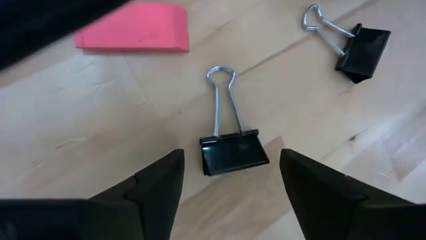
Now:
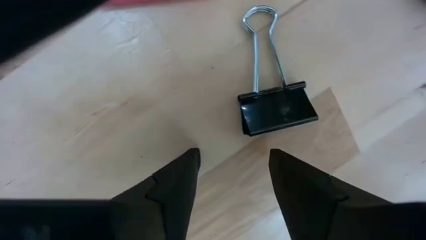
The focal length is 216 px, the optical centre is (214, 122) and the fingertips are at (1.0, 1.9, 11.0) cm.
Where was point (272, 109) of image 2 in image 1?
[230, 151]
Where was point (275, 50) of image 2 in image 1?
[233, 102]
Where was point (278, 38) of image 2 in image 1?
[236, 92]
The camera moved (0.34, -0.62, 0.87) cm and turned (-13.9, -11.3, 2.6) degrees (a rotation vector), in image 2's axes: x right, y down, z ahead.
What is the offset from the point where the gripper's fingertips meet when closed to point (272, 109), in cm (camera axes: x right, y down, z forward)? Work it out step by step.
In image 1: (230, 151)
Lens distortion: small, but the shift is too small to rely on once the turn is undone
Estimated depth ≈ 9.5 cm
Right of the camera = (x − centre x) × depth / focal length = (272 − 214) × 9.5 / 216 = 2.6 cm
Down from the camera = (y − centre y) × depth / focal length = (109 − 122) × 9.5 / 216 = -0.6 cm
Offset = (right, down, depth) − fingertips = (2.6, -0.6, 9.5) − (1.0, 1.9, 11.0) = (1.6, -2.5, -1.5) cm
Between the fingers? no
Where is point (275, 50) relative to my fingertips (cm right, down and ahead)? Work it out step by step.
In image 1: (233, 102)
Lens distortion: small
With the camera's turn undone = (233, 102) rotated by (13.9, 11.3, -2.6) degrees = (278, 43)
Parallax in y = 43 − 50 = -7 px, too small to triangulate
Estimated depth ≈ 9.1 cm
Right of the camera = (x − centre x) × depth / focal length = (275 − 214) × 9.1 / 216 = 2.6 cm
Down from the camera = (y − centre y) × depth / focal length = (50 − 122) × 9.1 / 216 = -3.0 cm
Offset = (right, down, depth) − fingertips = (2.6, -3.0, 9.1) − (1.0, 1.9, 11.0) = (1.6, -4.9, -1.9) cm
Between the fingers? no
